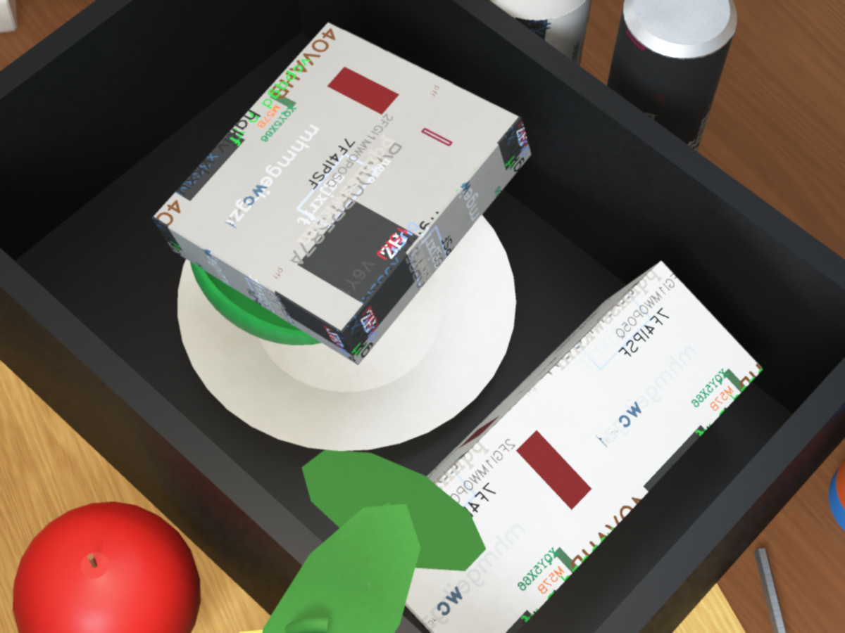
<question>From where this photo was taken, how far away is pixel (514, 121)? (in centimetres) Reply in plain English.</question>
<answer>The camera sees pixel (514, 121) at a depth of 71.1 cm.</answer>
<question>What's the range from the camera to pixel (623, 278)? (in centimetres) Reply in plain English.</question>
<answer>Along the camera's viewing axis, pixel (623, 278) is 81.7 cm out.</answer>
<question>Compared with the box seen at (344, 189), is pixel (187, 143) closer to the camera? Write 1 for yes and 0 for no.</question>
<answer>0</answer>
<question>Nearer to camera: pixel (541, 598), or pixel (301, 600)? Reply in plain English.</question>
<answer>Comparing pixel (541, 598) with pixel (301, 600), the nearer to the camera is pixel (301, 600).</answer>
